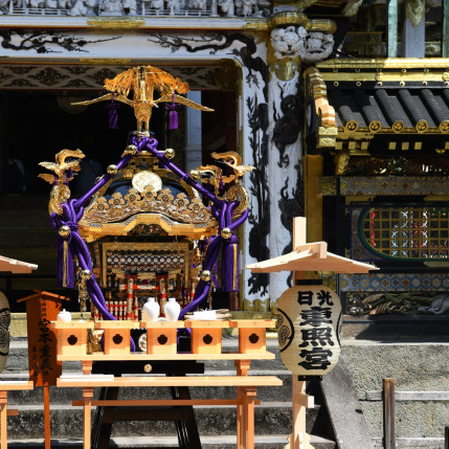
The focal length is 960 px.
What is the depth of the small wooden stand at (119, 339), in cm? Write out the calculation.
Endpoints: (94, 326), (139, 326)
Real size ≈ 34.8 cm
Size in pixels = 139 - 94 = 45 px
Depth = focal length × real size / size in pixels = 960 × 34.8 / 45 = 742.4 cm
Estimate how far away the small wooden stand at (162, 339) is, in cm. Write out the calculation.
Endpoints: (141, 326), (184, 326)
Real size ≈ 34.3 cm
Size in pixels = 184 - 141 = 43 px
Depth = focal length × real size / size in pixels = 960 × 34.3 / 43 = 765.8 cm
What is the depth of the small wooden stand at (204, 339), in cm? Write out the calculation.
Endpoints: (185, 321), (223, 321)
Real size ≈ 29.7 cm
Size in pixels = 223 - 185 = 38 px
Depth = focal length × real size / size in pixels = 960 × 29.7 / 38 = 750.3 cm
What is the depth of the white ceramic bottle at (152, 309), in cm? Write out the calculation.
Endpoints: (150, 297), (150, 322)
Real size ≈ 20.1 cm
Size in pixels = 322 - 297 = 25 px
Depth = focal length × real size / size in pixels = 960 × 20.1 / 25 = 771.8 cm
